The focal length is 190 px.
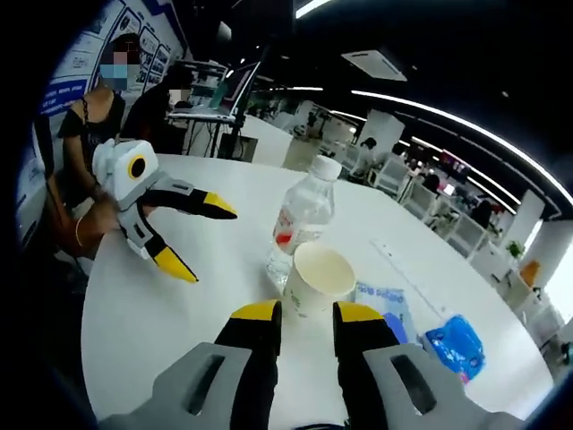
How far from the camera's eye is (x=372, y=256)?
0.416 meters

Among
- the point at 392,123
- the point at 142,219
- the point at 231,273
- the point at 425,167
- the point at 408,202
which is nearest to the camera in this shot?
the point at 142,219

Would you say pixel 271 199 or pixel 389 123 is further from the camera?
pixel 389 123

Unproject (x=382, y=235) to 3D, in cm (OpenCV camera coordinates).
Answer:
(23.2, 4.9, 54.0)

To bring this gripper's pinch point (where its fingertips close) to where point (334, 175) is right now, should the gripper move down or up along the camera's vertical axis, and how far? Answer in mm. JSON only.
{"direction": "up", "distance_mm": 102}

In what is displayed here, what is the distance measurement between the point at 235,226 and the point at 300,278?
20.9 cm

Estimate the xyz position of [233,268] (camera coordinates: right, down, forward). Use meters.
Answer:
(-0.104, 0.071, 0.256)

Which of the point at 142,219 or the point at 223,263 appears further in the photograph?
the point at 223,263

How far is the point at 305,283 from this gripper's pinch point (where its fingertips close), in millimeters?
47

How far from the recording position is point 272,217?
0.412 m

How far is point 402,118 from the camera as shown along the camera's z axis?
4096mm

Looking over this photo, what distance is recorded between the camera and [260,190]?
1.652 feet

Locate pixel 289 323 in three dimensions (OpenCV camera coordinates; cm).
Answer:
(-2.0, 13.1, 21.2)

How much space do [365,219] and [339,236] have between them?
0.192 m

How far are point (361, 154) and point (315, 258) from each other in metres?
3.398

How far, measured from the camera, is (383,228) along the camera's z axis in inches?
22.99

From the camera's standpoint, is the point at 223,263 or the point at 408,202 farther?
the point at 408,202

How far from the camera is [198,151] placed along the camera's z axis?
1.608 meters

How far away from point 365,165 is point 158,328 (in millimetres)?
3480

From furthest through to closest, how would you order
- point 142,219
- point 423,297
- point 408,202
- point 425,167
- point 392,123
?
point 392,123 > point 425,167 > point 408,202 > point 423,297 > point 142,219

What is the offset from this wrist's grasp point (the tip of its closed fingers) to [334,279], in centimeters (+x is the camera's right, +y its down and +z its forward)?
(1.8, 0.6, 6.0)

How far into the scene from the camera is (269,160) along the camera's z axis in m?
2.152

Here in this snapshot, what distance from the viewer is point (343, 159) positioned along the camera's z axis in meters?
3.747

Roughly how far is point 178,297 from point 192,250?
3.45 inches

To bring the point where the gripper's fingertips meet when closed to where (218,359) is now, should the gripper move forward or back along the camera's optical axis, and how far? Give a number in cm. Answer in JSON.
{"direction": "back", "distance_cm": 7.4}

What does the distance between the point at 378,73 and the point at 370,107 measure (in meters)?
1.861

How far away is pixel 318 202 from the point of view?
0.204 meters
